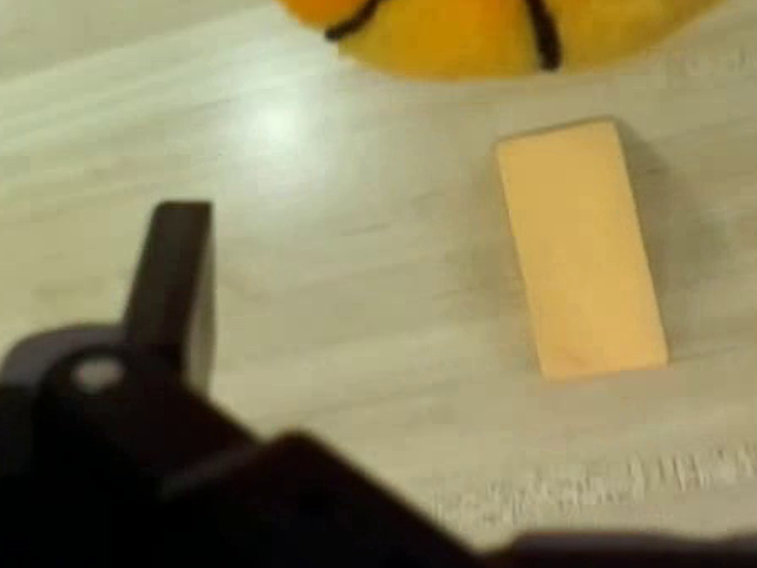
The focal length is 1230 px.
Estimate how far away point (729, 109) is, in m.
0.373
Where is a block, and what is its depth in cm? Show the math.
Position in the image: (566, 180)
Edges: (556, 130), (606, 372)
Span in pixels = √((606 − 556)² + (372 − 130)²) = 247 px
Actual span ≈ 7.5 cm
Depth = focal length × actual span / span in pixels = 1230 × 7.5 / 247 = 37.3 cm
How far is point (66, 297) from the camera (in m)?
0.422
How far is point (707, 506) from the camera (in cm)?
46.5
